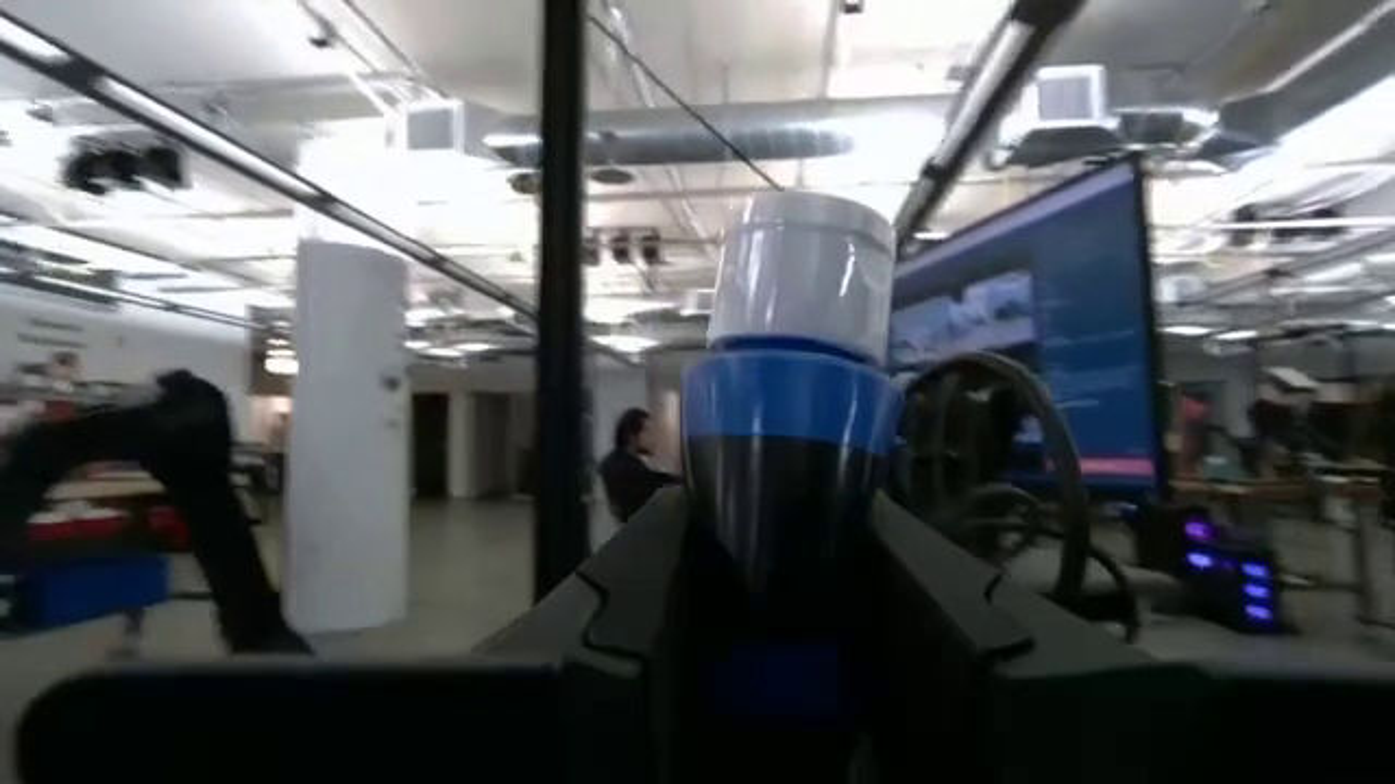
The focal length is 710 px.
How wide do my fingers need to spread to hold the white cap?
=> My estimate is 2.5 centimeters.
